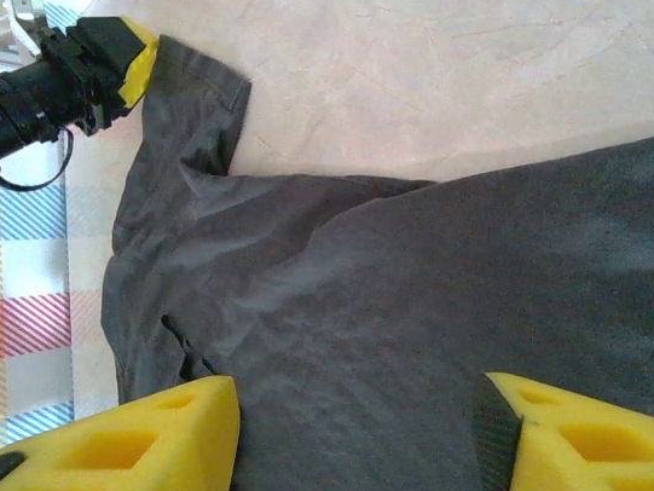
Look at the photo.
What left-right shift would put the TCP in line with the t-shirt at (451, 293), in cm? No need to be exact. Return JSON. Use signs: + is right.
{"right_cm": 5}
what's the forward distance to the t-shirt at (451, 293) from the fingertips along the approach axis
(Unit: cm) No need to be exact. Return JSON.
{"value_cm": 14}
